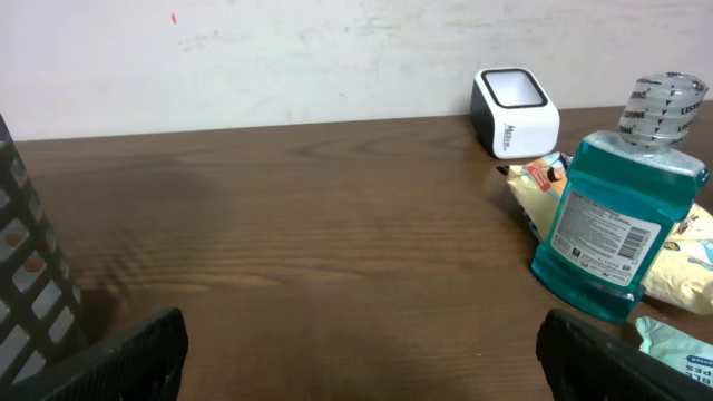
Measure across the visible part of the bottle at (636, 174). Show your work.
True size ≈ 17.1 cm
Edge pixels: (566, 299), (692, 75)
Size in pixels = √((692 − 566)² + (299 − 75)²) = 257 px
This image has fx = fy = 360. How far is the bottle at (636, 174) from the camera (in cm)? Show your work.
Distance from the camera = focal length × true size / size in pixels = 360 × 17.1 / 257 = 24.0 cm
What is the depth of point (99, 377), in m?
0.064
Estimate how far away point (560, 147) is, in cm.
50.4
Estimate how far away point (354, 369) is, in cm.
24.9
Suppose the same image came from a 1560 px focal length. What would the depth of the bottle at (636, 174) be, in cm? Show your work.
Distance from the camera = focal length × true size / size in pixels = 1560 × 17.1 / 257 = 103.8 cm
